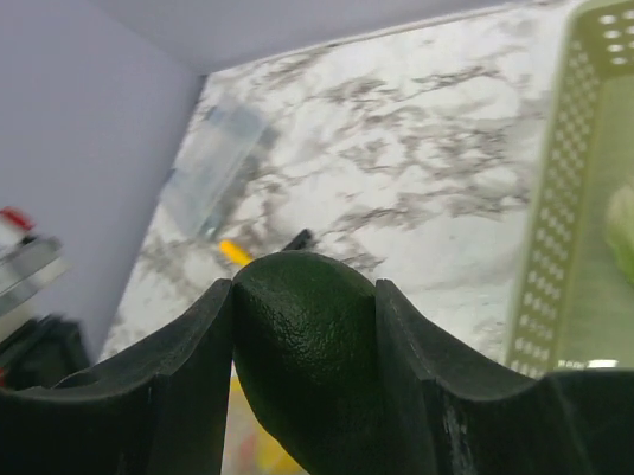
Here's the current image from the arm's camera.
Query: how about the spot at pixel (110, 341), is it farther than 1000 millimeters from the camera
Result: no
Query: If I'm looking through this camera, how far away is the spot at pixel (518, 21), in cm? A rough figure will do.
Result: 46
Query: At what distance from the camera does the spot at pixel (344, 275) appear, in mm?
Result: 145
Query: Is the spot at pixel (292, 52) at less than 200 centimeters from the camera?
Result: yes
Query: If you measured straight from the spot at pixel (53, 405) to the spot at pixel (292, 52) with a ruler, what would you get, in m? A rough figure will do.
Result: 0.73
